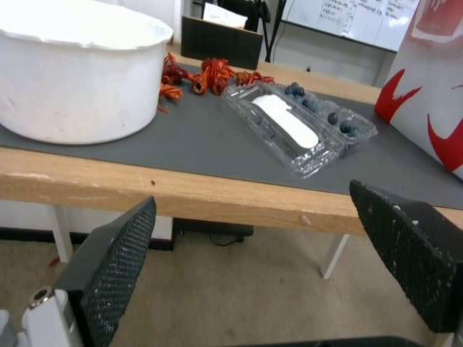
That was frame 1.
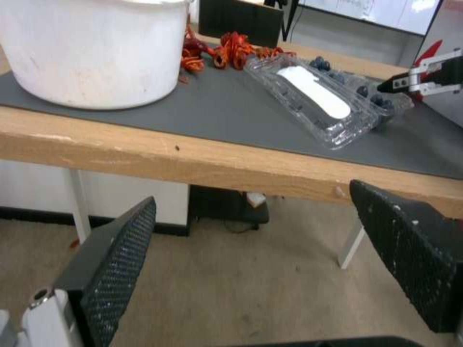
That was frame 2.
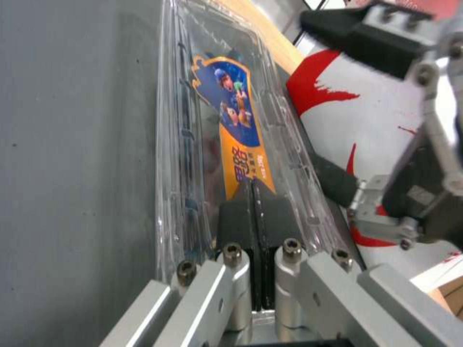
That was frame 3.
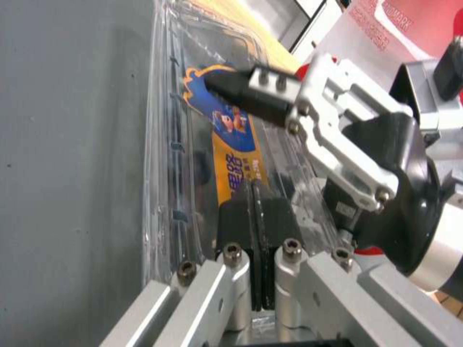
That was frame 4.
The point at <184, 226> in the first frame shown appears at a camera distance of 124.2 centimetres.
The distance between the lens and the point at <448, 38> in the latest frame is 23.1 centimetres.
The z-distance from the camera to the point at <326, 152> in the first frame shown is 32.6 centimetres.
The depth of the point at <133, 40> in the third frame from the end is 22.1 centimetres.
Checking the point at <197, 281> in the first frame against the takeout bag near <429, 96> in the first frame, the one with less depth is the takeout bag near <429, 96> in the first frame.
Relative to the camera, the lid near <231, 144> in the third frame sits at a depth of 17.6 centimetres.
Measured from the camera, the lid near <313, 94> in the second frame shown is 32.7 centimetres away.
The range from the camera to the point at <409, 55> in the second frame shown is 256.3 centimetres.
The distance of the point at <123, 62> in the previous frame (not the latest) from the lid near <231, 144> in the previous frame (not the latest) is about 9.1 centimetres.
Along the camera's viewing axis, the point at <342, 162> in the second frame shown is 26.5 centimetres out.
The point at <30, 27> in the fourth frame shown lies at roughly 14.5 centimetres from the camera.
